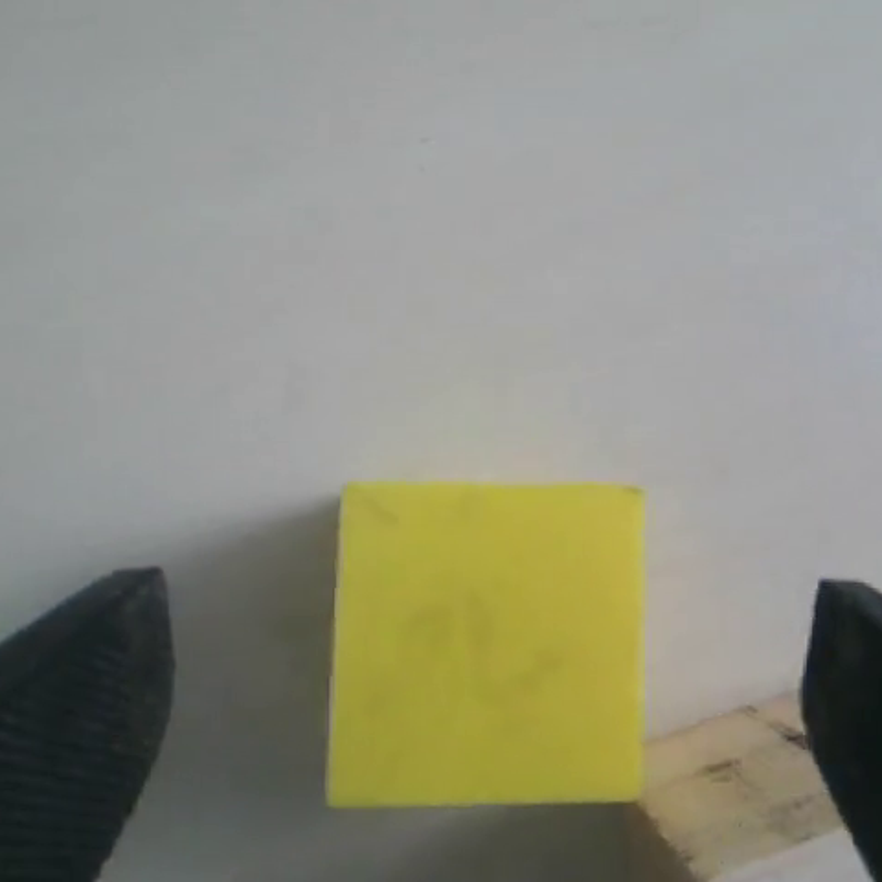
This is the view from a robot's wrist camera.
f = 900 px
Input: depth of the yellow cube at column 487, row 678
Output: 17.1 cm
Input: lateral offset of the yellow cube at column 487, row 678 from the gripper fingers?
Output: Left 0.2 cm
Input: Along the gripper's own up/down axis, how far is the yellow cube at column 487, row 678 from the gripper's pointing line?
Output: Down 3.7 cm
